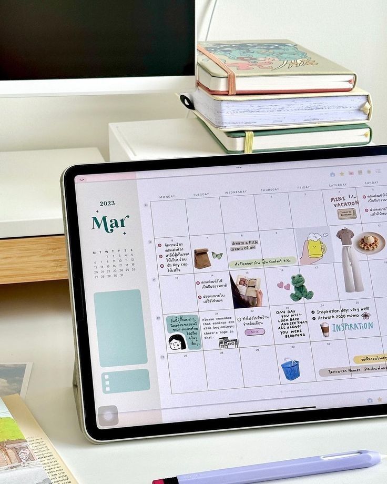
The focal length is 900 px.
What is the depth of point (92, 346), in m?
0.66
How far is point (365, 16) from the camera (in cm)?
111.6
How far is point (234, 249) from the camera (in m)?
0.68
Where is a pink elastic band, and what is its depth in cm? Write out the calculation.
Location: (222, 67)
Edges: (199, 45), (236, 93)
Apparent size = √((236 - 199)² + (93 - 45)²) = 61 px
Physical size ≈ 5.6 cm
Distance from the camera = focal length · physical size / apparent size = 900 · 5.6 / 61 = 82.6 cm
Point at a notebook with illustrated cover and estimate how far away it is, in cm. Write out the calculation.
Location: (268, 68)
Edges: (197, 62), (355, 74)
Apparent size = √((355 - 197)² + (74 - 62)²) = 158 px
Physical size ≈ 15.0 cm
Distance from the camera = focal length · physical size / apparent size = 900 · 15.0 / 158 = 85.4 cm
